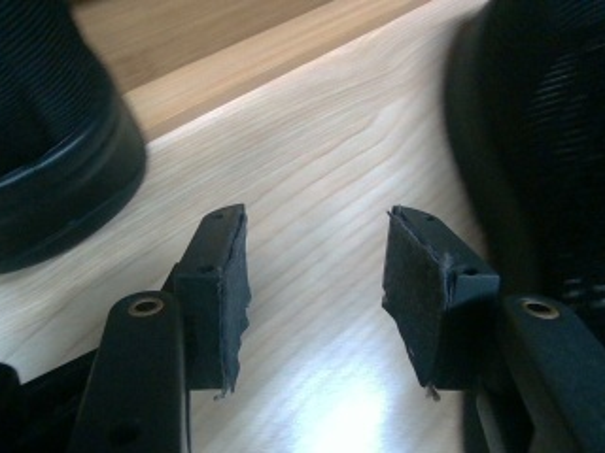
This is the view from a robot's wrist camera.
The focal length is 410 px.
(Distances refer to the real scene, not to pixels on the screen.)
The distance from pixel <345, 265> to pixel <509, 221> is 7 cm.
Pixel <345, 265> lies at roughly 18 cm from the camera.
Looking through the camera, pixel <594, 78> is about 15 cm away.
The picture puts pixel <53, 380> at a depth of 6 cm.
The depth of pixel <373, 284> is 18 cm.
